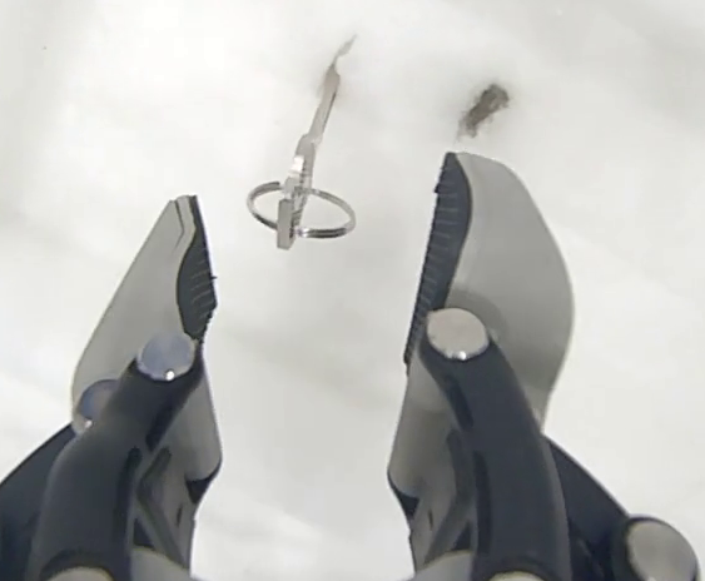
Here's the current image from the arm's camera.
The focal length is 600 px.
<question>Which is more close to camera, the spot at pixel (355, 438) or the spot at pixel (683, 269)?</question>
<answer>The spot at pixel (683, 269) is closer to the camera.</answer>
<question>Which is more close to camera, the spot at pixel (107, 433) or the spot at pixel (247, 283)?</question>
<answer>The spot at pixel (107, 433) is closer to the camera.</answer>
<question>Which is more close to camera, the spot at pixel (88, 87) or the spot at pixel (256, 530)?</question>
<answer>The spot at pixel (88, 87) is closer to the camera.</answer>
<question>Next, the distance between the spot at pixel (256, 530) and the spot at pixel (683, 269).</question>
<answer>It's about 17.6 centimeters.</answer>
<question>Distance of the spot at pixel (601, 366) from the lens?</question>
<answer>Maybe 17.2 centimeters.</answer>
